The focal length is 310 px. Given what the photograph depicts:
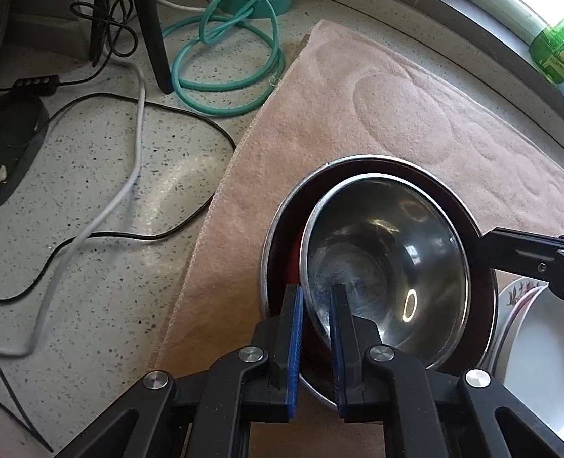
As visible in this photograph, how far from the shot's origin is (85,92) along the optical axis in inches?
10.01

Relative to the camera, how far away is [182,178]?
0.249m

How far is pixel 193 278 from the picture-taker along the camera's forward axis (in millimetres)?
189

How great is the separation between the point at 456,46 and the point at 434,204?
407 millimetres

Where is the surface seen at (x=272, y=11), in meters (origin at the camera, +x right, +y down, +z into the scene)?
(-0.017, -0.233, 0.276)

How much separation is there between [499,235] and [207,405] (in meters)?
0.145

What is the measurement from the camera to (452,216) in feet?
0.569

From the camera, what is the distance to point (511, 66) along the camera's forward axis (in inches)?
14.60

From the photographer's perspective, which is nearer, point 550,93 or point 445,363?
point 445,363

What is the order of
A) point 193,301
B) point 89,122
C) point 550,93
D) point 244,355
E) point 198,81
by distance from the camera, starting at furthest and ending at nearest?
point 550,93
point 198,81
point 89,122
point 193,301
point 244,355

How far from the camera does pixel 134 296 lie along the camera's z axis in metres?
0.211

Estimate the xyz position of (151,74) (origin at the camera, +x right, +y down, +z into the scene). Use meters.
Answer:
(-0.140, -0.156, 0.273)

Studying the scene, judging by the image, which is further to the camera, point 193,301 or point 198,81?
point 198,81

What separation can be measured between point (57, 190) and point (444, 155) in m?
0.368

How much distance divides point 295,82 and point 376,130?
0.281 ft

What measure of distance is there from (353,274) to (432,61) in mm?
416

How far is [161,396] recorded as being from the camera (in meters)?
0.066

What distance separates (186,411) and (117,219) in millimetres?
197

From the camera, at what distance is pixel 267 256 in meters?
0.135

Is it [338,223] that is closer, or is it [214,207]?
[338,223]

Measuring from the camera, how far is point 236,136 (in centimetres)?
27.3

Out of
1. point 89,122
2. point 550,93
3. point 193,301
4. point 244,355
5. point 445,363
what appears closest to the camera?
point 244,355

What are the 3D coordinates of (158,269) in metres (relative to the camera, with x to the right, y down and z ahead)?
(-0.094, 0.031, 0.221)
